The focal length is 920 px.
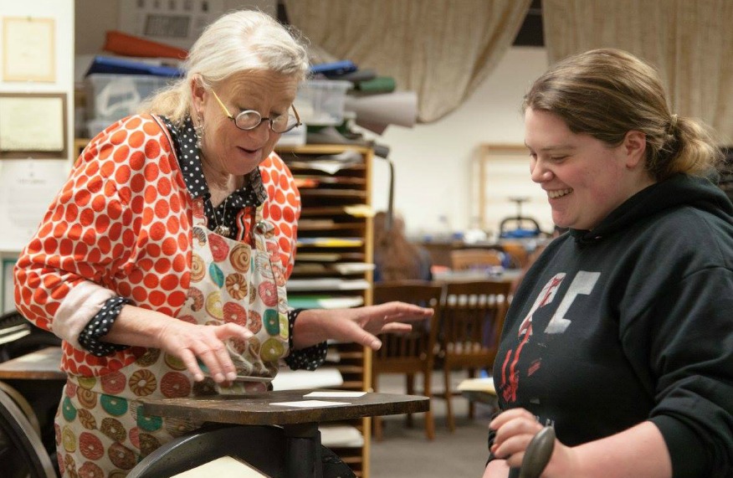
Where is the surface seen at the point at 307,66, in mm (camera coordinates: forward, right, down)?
(1832, -118, -345)

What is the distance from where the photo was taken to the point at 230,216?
185 centimetres

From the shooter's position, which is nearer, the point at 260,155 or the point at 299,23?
the point at 260,155

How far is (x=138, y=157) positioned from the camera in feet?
5.57

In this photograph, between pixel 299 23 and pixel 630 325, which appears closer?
pixel 630 325

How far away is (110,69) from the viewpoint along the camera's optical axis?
11.6 feet

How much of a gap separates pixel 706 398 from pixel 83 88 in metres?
3.14

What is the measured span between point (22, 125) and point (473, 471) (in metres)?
2.99

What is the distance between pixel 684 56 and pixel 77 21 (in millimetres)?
3613

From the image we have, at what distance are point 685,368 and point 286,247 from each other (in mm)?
1008

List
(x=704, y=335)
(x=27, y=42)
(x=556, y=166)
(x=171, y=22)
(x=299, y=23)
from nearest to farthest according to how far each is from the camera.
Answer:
1. (x=704, y=335)
2. (x=556, y=166)
3. (x=27, y=42)
4. (x=171, y=22)
5. (x=299, y=23)

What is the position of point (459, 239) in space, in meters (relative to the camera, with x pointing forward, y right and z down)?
(9.92, 1.01, 0.01)

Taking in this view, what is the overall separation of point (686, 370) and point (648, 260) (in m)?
0.17

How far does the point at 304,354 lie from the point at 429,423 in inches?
155

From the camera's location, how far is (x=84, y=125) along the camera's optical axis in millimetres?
3725

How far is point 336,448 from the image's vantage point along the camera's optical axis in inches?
149

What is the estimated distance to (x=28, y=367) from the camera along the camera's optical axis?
7.94ft

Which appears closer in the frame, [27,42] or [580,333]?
[580,333]

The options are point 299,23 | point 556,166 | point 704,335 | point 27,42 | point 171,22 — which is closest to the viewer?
point 704,335

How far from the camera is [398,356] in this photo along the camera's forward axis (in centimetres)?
595

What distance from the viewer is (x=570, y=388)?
1.32m

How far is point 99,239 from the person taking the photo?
1.65 metres

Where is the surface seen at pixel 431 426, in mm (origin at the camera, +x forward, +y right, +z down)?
(5809, 411, 1189)
